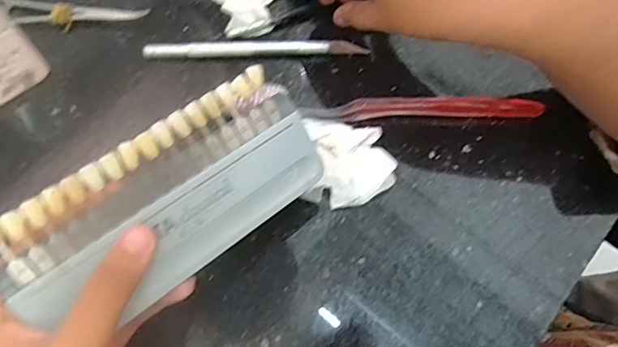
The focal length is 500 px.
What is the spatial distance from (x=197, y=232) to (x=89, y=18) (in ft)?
0.60

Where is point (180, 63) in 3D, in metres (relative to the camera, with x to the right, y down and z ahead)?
(-0.081, -0.069, 0.316)

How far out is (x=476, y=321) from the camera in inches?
10.24

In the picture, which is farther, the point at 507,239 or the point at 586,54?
the point at 507,239

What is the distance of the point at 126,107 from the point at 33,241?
0.417ft

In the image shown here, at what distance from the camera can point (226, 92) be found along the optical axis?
231mm

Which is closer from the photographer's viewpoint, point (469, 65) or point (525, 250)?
point (525, 250)

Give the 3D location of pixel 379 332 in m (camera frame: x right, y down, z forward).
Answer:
(0.036, 0.082, 0.257)

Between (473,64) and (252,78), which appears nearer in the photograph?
(252,78)

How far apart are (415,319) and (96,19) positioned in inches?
10.57

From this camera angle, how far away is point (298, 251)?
0.27m

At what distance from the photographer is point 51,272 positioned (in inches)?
8.02

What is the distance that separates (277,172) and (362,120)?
0.08m

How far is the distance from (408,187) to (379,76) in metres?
0.15

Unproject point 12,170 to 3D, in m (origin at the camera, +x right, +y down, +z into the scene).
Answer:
(-0.169, -0.002, 0.287)

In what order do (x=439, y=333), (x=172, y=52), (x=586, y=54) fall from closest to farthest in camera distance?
(x=586, y=54)
(x=439, y=333)
(x=172, y=52)

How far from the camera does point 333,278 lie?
267mm

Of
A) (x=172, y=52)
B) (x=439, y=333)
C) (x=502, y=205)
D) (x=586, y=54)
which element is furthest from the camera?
(x=172, y=52)

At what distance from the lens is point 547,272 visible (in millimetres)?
271

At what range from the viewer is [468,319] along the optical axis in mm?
260

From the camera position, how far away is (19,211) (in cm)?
19.5

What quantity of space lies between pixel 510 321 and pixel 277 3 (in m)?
0.24

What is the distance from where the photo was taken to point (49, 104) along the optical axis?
0.30m
